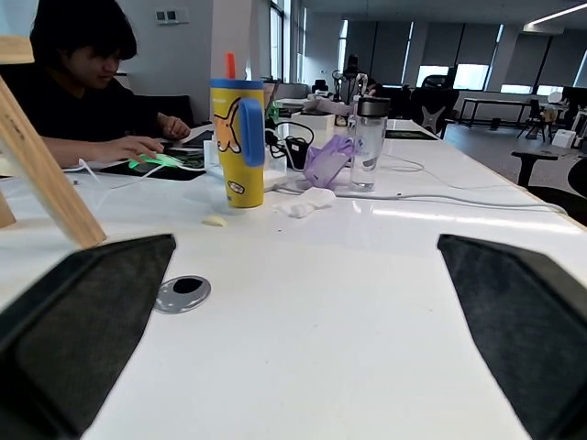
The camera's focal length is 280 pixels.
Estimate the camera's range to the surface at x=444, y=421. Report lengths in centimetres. 18.4
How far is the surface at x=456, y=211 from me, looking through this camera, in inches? 20.1
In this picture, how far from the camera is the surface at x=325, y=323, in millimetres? 260
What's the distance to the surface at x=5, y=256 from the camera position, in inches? 13.6
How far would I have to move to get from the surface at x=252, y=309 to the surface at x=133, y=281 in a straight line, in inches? 8.3
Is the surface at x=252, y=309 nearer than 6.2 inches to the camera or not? No
